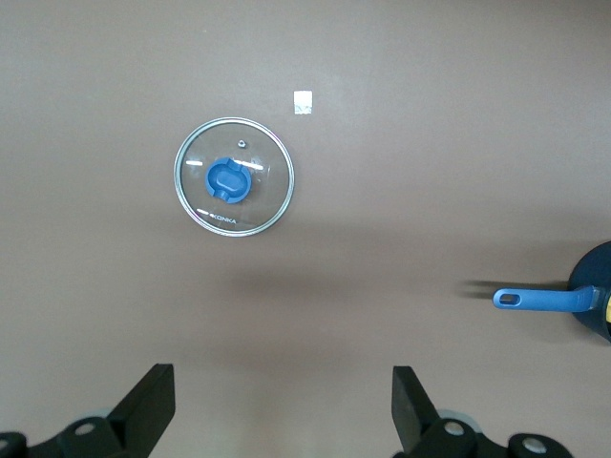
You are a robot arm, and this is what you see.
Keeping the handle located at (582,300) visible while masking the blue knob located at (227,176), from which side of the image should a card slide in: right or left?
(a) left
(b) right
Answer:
a
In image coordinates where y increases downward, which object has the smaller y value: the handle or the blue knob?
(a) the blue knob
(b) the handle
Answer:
a
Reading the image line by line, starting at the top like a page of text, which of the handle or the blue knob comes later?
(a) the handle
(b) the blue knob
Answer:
a
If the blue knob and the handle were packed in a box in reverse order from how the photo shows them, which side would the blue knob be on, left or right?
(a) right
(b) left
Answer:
a
